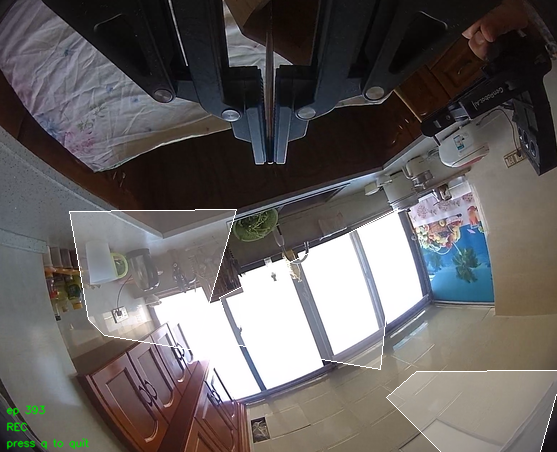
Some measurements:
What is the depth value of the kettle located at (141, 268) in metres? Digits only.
1.02
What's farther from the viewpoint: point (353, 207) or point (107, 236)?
point (353, 207)
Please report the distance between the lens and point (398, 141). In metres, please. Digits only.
1.14
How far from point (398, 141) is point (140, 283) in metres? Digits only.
1.72
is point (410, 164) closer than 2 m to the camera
Yep.
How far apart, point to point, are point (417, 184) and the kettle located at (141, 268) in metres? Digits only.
1.83
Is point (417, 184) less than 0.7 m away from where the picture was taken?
Nope.
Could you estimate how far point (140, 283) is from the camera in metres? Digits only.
1.02
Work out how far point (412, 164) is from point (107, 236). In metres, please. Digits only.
1.78
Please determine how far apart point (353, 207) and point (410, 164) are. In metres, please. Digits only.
0.68
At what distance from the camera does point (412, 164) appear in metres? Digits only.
1.30
